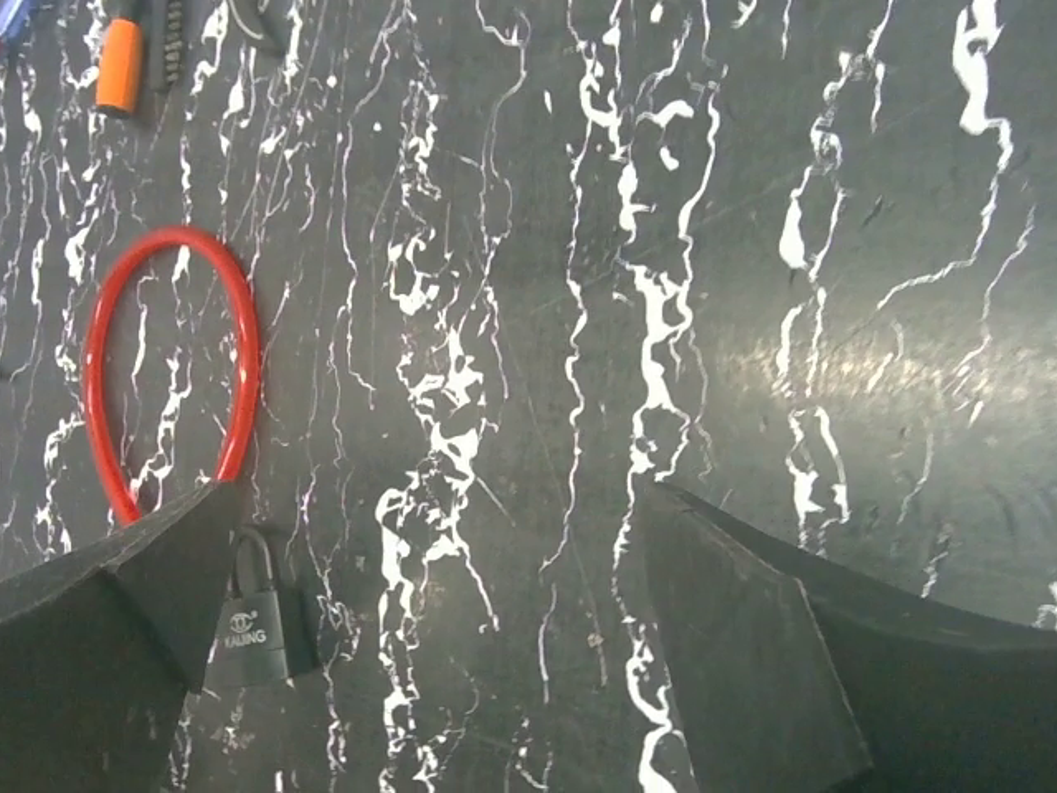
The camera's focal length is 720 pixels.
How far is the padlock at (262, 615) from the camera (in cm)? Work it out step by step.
Real size ≈ 7.8 cm
Edges: (262, 536), (262, 683)
Size in the image = 683 - 536 = 147 px
Distance = focal length × real size / size in the image = 720 × 7.8 / 147 = 38.2 cm
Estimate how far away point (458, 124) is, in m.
0.368
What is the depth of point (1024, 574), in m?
0.240
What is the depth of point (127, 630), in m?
0.102
